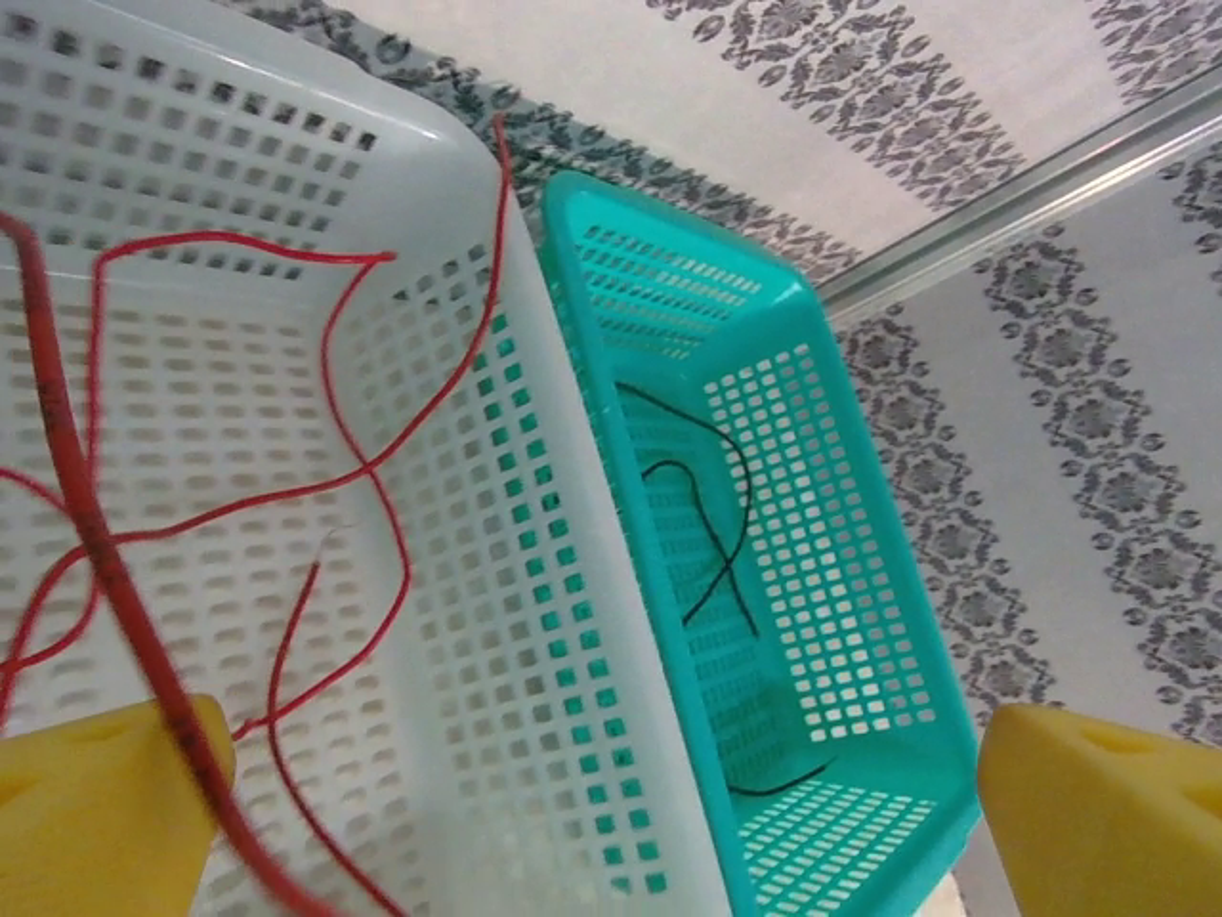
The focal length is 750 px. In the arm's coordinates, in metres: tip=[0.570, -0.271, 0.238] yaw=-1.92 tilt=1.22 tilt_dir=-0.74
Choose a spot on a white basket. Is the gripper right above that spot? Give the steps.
White basket: at (499, 768)
Spot straight below the gripper: (85, 858)
Gap right in the picture ≈ 0.119 m
Gap up in the picture ≈ 0.038 m
Picture right, in the arm's axes = (cos(yaw), sin(yaw)) = (cos(-1.92), sin(-1.92)) = (-0.342, -0.940)
Picture up, in the arm's axes = (-sin(yaw), cos(yaw)) = (0.940, -0.342)
Move = gap right * picture right + gap up * picture up = 0.119 * (-0.342, -0.940) + 0.038 * (0.940, -0.342) = (-0.005, -0.125) m
New position = tip + move = (0.570, -0.271) + (-0.005, -0.125) = (0.565, -0.396) m
Distance to move = sqrt((-0.005)^2 + (-0.125)^2) = 0.125 m
Lined up (within 0.02 m)? 0.125 >= 0.02, so no
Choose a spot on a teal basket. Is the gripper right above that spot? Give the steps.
Teal basket: at (825, 682)
Spot straight below the gripper: (85, 858)
Gap right in the picture ≈ 0.374 m
Gap up in the picture ≈ 0.129 m
Picture right, in the arm's axes = (cos(yaw), sin(yaw)) = (cos(-1.92), sin(-1.92)) = (-0.342, -0.940)
Picture up, in the arm's axes = (-sin(yaw), cos(yaw)) = (0.940, -0.342)
Move = gap right * picture right + gap up * picture up = 0.374 * (-0.342, -0.940) + 0.129 * (0.940, -0.342) = (-0.007, -0.396) m
New position = tip + move = (0.570, -0.271) + (-0.007, -0.396) = (0.563, -0.667) m
Distance to move = sqrt((-0.007)^2 + (-0.396)^2) = 0.396 m
Lined up (within 0.02 m)? 0.396 >= 0.02, so no
